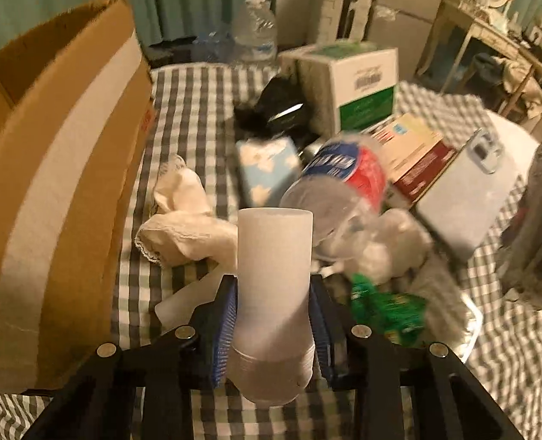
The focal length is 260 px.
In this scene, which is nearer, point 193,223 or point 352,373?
point 352,373

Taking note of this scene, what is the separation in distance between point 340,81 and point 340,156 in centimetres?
7.9

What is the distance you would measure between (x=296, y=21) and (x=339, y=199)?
165.9cm

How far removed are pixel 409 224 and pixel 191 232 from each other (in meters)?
0.17

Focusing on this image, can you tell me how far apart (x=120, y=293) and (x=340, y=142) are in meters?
0.21

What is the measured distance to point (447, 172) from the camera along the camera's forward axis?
9.11 inches

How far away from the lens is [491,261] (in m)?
0.21

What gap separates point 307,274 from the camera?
0.10m

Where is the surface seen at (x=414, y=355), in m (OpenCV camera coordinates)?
(0.045, 0.043, 0.066)

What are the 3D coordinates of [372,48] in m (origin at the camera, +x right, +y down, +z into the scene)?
(0.105, -0.176, 0.215)

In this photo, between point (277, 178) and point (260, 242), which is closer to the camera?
point (260, 242)

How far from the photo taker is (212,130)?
26.4cm

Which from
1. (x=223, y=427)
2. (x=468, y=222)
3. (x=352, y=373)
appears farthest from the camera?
(x=468, y=222)

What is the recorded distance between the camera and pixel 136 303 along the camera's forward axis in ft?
0.60

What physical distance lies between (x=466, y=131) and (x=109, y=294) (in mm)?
472

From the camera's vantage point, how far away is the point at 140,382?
62 millimetres

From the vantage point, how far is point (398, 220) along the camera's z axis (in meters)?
0.19

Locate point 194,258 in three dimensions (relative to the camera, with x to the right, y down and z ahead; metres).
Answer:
(-0.058, 0.029, 0.194)

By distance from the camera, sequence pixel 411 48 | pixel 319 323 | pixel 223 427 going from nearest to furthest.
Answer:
pixel 319 323 < pixel 223 427 < pixel 411 48

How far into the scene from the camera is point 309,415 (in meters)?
0.15

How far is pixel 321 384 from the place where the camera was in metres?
0.16

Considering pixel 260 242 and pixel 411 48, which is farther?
pixel 411 48

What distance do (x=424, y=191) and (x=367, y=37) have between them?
4.588 ft
